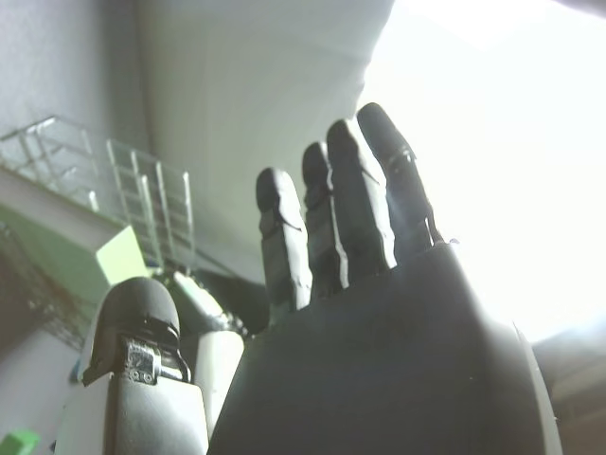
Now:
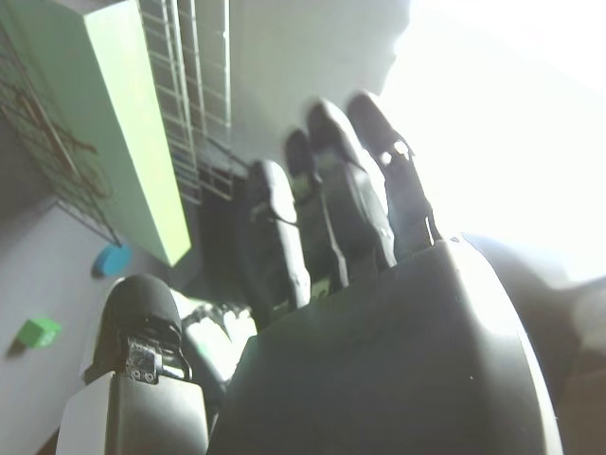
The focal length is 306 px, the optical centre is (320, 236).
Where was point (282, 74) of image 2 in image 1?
[245, 198]
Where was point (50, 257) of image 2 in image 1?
[34, 373]
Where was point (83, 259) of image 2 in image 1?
[65, 369]
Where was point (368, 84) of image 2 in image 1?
hidden
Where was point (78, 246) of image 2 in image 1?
[60, 359]
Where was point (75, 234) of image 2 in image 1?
[58, 349]
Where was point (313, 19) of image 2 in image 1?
[267, 161]
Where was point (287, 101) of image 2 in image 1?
[251, 217]
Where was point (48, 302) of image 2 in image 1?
[29, 415]
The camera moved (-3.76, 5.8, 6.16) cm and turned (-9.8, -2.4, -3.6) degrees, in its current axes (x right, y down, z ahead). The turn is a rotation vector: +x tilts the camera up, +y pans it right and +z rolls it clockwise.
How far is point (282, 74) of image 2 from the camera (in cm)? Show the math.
In image 1: (245, 198)
Lens distortion: small
Without the rotation = (245, 198) rotated by (9.8, 2.4, 3.6) degrees = (260, 139)
Parallax in y = 139 - 74 = 65 px
Pixels from centre = 139 - 236 = -97 px
Depth = (focal length * move down - pixels from centre * move ahead) / parallax = (306 * 5.8 - (-97) * 6.16) / 65 = (1774.8 - (-597.52)) / 65 = 2372.32 / 65 = 36.5 cm
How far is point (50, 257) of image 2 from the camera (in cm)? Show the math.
In image 1: (34, 373)
Lens distortion: too large to triangulate
Estimated depth: about 34.8 cm
